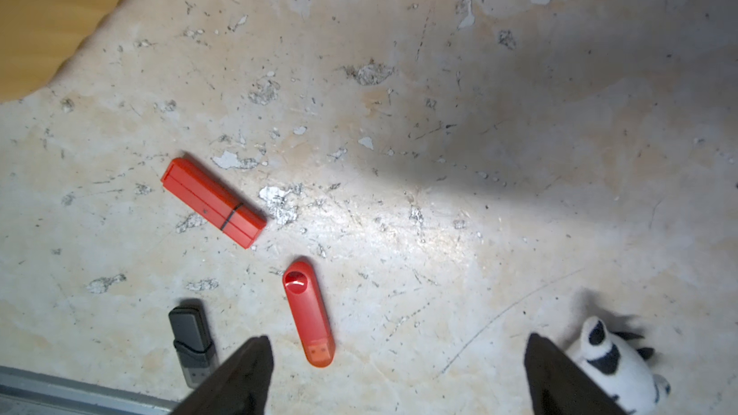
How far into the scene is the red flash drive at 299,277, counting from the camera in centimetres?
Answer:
Roughly 17.0 cm
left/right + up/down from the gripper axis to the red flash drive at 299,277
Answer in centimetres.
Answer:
Left: 5.3 cm, down: 3.1 cm
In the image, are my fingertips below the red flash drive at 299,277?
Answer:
Yes
